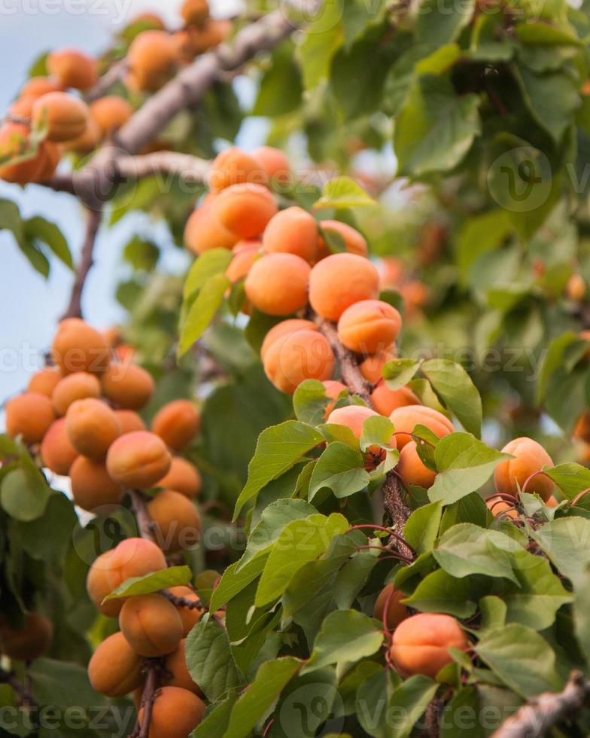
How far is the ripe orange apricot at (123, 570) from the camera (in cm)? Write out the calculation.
Opposite edges: (92, 601), (154, 542)
Physical size ≈ 5.4 cm
Size in the image = √((154 − 92)² + (601 − 542)²) = 86 px
Focal length ≈ 2830 px
Distance = focal length × physical size / size in the image = 2830 × 5.4 / 86 = 177.7 cm
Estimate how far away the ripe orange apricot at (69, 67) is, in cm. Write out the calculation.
Opposite edges: (47, 70), (98, 70)
Physical size ≈ 3.9 cm
Size in the image = 98 − 47 = 51 px
Distance = focal length × physical size / size in the image = 2830 × 3.9 / 51 = 216.4 cm
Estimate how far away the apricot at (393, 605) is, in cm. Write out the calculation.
Opposite edges: (403, 593), (378, 620)
Physical size ≈ 2.2 cm
Size in the image = √((403 − 378)² + (620 − 593)²) = 37 px
Distance = focal length × physical size / size in the image = 2830 × 2.2 / 37 = 168.3 cm
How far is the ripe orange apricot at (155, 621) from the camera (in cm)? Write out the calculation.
Opposite edges: (119, 626), (183, 626)
Physical size ≈ 4.0 cm
Size in the image = 183 − 119 = 64 px
Distance = focal length × physical size / size in the image = 2830 × 4.0 / 64 = 176.9 cm
